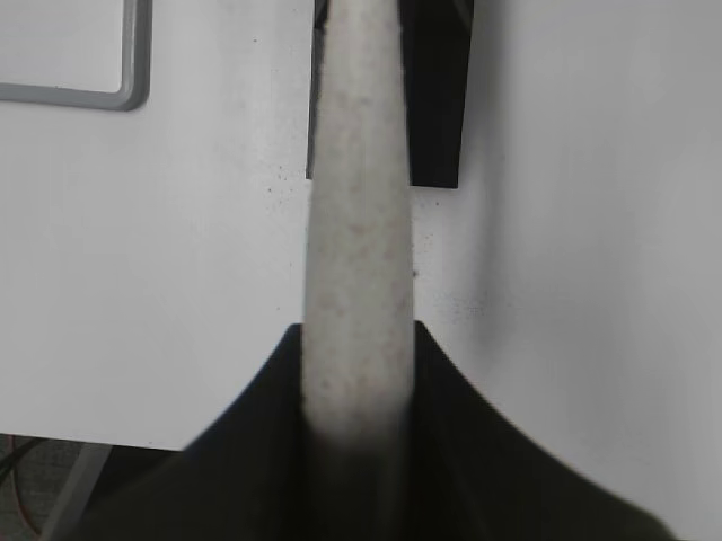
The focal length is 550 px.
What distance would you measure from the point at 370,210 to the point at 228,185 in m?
0.229

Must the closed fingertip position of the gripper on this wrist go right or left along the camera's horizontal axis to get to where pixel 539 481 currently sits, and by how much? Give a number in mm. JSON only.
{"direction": "right", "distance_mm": 22}

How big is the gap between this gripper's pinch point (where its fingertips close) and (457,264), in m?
0.182

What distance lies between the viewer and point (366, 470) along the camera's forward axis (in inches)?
3.27

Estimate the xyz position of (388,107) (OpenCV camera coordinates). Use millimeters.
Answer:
(4, -21, 82)

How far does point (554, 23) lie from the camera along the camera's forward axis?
27.4 centimetres

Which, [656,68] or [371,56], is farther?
[656,68]

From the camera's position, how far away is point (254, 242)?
300mm

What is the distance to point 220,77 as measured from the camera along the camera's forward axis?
28.8cm

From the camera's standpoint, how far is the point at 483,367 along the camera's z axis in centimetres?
30.2

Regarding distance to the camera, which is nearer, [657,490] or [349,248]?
[349,248]

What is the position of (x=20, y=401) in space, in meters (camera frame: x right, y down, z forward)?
(-0.198, 0.088, 0.322)

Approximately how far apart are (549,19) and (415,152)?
91mm

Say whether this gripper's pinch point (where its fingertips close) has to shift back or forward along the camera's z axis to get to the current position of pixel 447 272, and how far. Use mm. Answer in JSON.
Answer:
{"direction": "forward", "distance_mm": 175}

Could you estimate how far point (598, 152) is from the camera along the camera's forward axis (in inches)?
11.08

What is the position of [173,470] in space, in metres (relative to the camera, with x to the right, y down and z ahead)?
(-0.023, 0.027, 0.068)

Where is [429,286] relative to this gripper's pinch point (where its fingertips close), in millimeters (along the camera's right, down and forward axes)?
(37, -5, 176)

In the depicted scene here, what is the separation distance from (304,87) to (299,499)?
235 millimetres

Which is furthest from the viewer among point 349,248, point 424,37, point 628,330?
point 628,330

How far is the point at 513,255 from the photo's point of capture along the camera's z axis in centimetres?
29.2

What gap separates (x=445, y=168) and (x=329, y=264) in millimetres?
211

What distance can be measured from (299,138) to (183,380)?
0.495 ft

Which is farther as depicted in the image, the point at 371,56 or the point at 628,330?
the point at 628,330

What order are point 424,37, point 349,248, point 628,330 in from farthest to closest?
point 628,330, point 424,37, point 349,248

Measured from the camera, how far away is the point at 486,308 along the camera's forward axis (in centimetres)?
29.7

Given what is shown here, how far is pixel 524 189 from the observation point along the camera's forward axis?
287 mm
